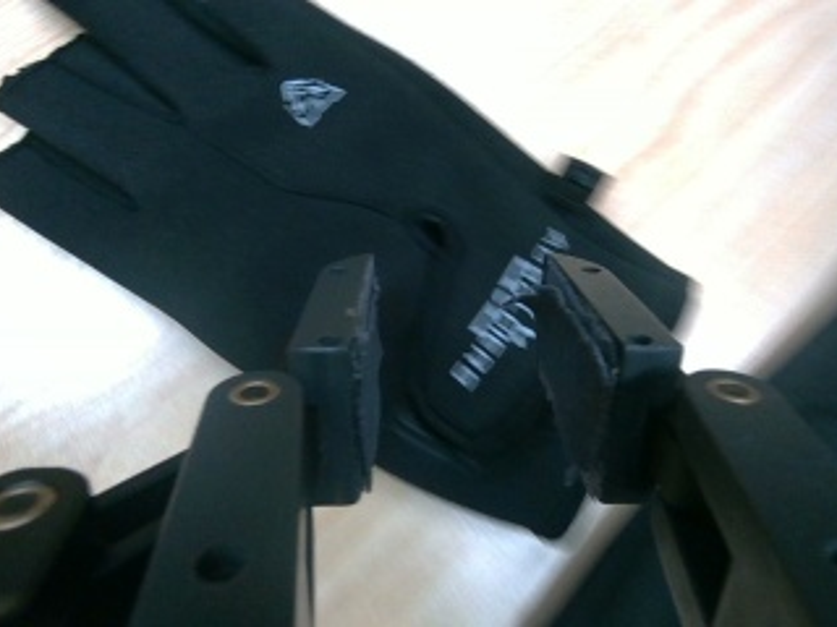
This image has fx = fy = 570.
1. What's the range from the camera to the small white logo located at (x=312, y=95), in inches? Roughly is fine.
It's roughly 6 inches from the lens.
